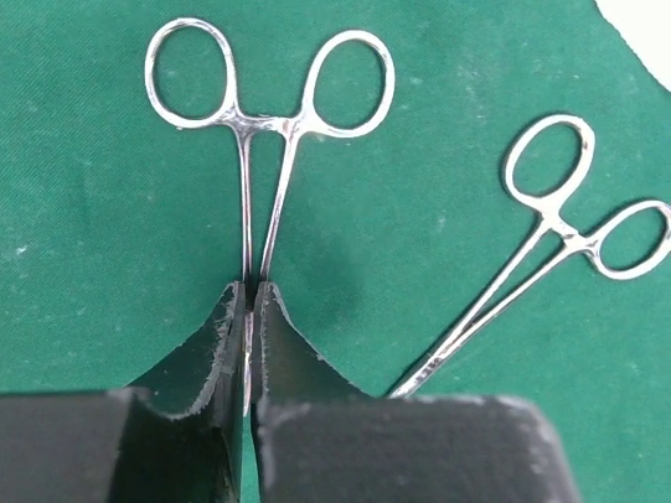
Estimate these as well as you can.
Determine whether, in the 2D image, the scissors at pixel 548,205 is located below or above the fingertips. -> above
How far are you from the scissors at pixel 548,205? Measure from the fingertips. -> about 0.093 metres
